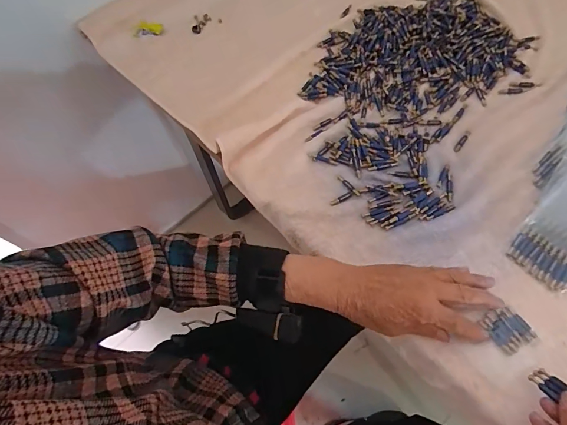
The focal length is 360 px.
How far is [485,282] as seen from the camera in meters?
0.373

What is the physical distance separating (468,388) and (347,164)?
0.919 feet

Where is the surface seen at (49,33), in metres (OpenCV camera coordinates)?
(-0.490, -0.374, 0.754)

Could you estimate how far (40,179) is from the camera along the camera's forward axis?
941 mm

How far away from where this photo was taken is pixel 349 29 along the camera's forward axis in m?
0.597

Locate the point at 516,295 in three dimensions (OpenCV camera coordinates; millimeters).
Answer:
(244, 87, 377)

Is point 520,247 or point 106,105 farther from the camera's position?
point 106,105

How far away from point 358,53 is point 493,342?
437 mm

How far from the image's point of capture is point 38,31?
0.745 metres

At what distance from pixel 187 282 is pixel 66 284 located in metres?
0.109

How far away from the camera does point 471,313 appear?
374 millimetres

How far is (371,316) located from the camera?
1.156ft

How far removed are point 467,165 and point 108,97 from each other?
2.377 ft

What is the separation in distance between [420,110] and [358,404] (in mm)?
848

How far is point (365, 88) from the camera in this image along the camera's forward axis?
0.530 meters

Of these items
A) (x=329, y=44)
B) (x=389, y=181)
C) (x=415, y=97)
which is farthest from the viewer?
(x=329, y=44)

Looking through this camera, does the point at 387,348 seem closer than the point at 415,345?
No

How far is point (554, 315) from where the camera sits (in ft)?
1.196

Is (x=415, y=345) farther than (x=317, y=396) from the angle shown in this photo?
No

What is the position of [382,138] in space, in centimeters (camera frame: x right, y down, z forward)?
(13.2, -9.9, 48.3)

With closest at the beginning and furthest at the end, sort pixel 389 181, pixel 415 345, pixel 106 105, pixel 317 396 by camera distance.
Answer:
pixel 415 345
pixel 389 181
pixel 106 105
pixel 317 396

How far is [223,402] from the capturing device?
0.419 metres

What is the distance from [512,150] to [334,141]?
0.743 ft
